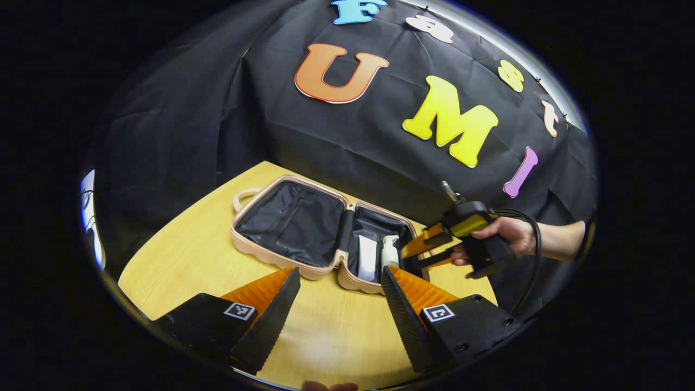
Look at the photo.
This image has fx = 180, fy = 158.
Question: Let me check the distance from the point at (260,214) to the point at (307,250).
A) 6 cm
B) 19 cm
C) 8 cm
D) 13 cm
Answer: D

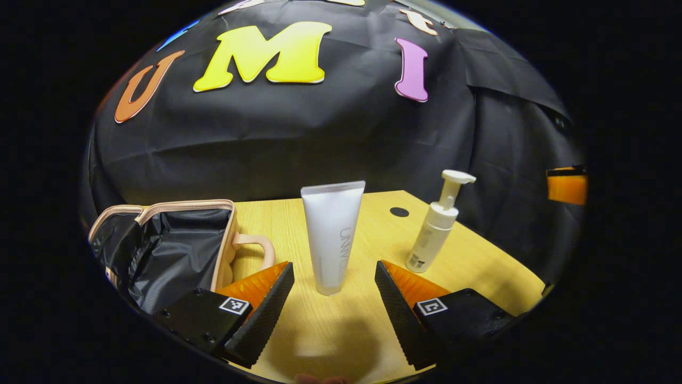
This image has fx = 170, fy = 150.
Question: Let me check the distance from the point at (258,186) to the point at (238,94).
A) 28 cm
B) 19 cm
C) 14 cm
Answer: A

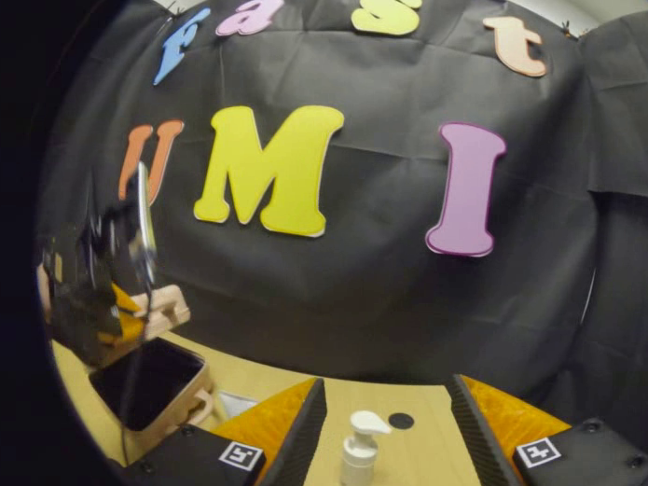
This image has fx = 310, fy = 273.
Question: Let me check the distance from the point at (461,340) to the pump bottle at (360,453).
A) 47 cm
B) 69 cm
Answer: A

